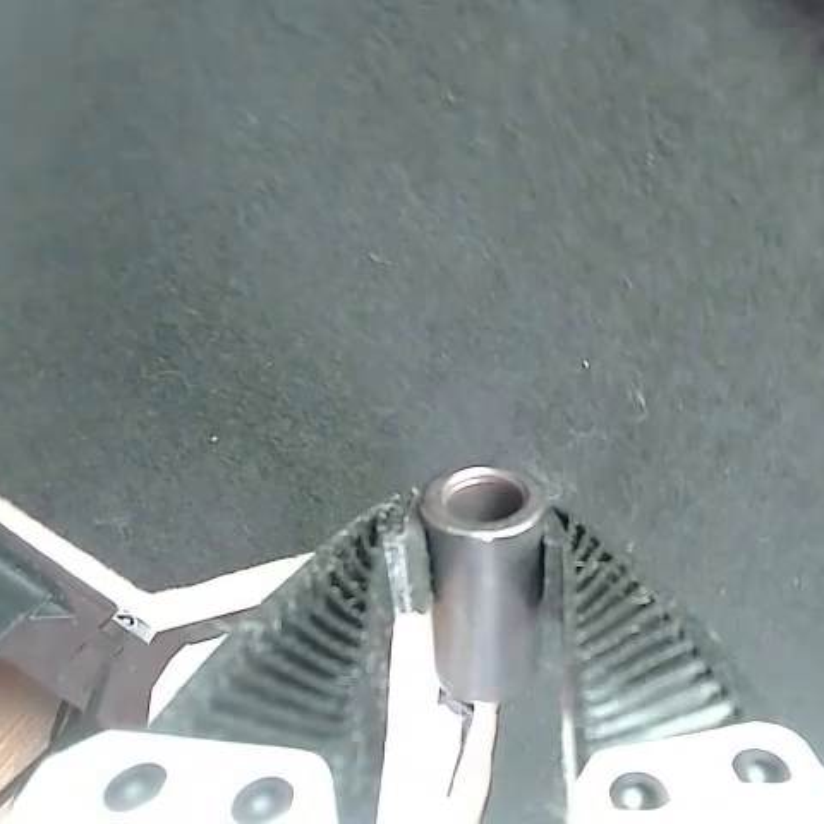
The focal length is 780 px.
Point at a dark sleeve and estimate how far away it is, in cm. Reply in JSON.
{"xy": [484, 593], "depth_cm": 12.2}
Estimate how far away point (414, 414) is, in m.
0.249
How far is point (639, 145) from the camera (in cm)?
23.1
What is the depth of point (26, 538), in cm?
23.8
